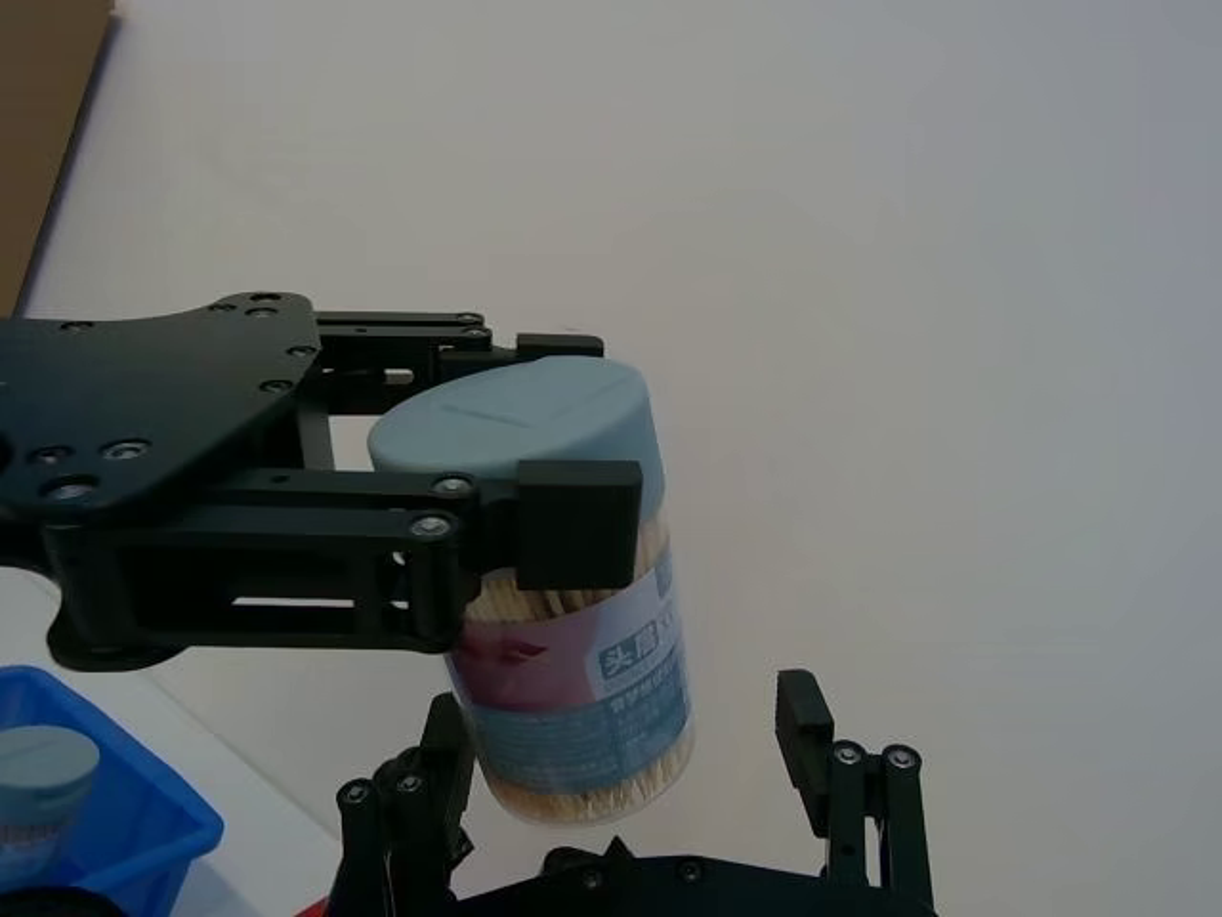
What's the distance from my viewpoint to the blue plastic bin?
~39 centimeters
